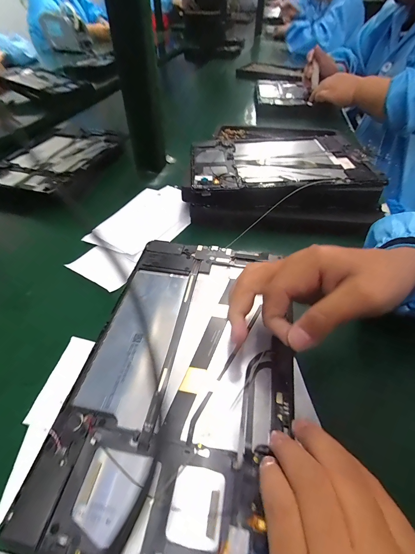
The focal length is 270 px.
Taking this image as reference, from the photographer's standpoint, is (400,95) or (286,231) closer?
(286,231)

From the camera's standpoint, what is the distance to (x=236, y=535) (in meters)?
0.137

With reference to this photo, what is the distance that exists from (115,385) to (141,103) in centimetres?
37.6

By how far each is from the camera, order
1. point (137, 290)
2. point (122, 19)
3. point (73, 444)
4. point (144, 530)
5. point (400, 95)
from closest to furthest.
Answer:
point (144, 530) → point (73, 444) → point (137, 290) → point (122, 19) → point (400, 95)

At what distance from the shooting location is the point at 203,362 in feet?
0.662

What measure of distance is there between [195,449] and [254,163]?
34.4 cm

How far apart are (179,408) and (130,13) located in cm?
42.3

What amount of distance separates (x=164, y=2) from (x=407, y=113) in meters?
2.296

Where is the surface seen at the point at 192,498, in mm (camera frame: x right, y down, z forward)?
(-9, 123, 149)

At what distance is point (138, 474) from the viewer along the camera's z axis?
15.6 cm

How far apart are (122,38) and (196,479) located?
45.7 centimetres

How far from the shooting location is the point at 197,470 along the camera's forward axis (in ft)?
0.512

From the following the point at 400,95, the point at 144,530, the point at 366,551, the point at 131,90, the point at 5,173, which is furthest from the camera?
the point at 400,95

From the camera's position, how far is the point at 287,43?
1.261m

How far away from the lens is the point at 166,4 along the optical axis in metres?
1.940

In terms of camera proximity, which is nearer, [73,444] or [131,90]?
[73,444]

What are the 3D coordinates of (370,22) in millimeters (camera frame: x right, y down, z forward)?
(500, -781, 822)

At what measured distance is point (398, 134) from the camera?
58.5cm

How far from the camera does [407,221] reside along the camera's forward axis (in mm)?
234

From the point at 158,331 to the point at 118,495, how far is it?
0.104 metres

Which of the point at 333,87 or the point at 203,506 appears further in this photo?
the point at 333,87

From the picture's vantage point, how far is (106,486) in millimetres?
152

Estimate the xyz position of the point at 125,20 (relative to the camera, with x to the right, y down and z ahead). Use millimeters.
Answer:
(-97, -304, 317)
